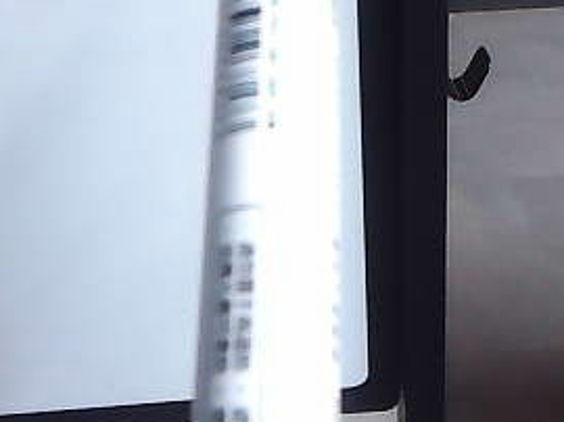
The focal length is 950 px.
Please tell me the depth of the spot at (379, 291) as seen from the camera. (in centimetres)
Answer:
46.4 centimetres
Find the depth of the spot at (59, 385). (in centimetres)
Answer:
49.0 centimetres
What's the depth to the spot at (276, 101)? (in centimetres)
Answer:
10.6 centimetres
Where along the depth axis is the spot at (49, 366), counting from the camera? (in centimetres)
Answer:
48.4 centimetres
